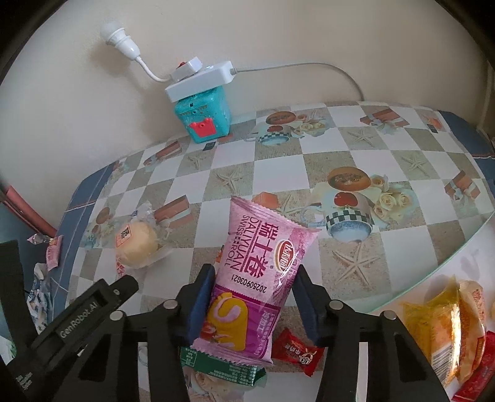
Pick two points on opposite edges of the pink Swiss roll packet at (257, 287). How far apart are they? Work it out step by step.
Physical size ≈ 4.3 cm
Opposite edges: (216, 273), (287, 297)
Size in the image = √((287 − 216)² + (297 − 273)²) = 75 px
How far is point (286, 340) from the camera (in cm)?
12.4
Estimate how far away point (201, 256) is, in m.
0.197
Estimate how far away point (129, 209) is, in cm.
28.1
